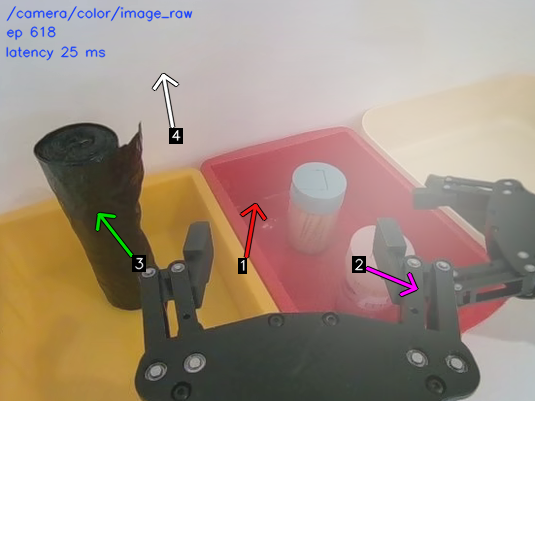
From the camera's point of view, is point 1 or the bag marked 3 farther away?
Point 1
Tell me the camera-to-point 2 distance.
Around 13.6 cm
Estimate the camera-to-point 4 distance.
Around 32.5 cm
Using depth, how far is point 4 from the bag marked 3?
Around 13.7 cm
